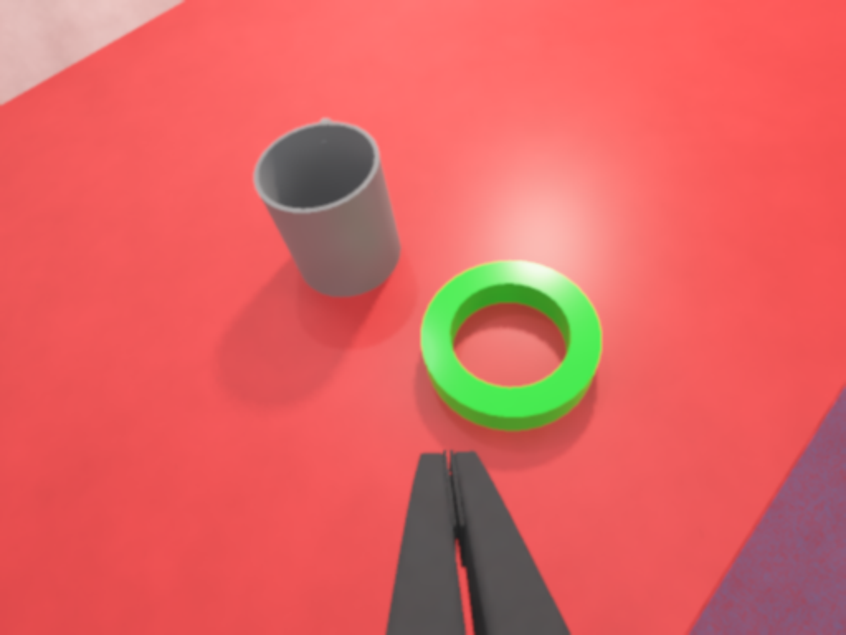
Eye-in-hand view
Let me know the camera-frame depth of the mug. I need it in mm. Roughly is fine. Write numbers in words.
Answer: Three hundred thirty-three millimetres
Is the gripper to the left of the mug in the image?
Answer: No
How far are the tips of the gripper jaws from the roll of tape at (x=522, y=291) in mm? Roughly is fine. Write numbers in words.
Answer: Two hundred thirty-five millimetres
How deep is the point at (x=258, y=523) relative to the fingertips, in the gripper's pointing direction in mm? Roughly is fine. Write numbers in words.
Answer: One hundred fifty-six millimetres
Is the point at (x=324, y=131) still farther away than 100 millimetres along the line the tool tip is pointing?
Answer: Yes
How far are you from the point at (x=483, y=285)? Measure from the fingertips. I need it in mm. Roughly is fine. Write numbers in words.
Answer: Two hundred twenty-seven millimetres
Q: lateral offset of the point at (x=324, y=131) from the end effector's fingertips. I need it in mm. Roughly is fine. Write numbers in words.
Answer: Seventy millimetres left
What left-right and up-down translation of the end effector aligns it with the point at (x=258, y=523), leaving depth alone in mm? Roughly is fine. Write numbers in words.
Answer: One hundred two millimetres left; one hundred eighteen millimetres down
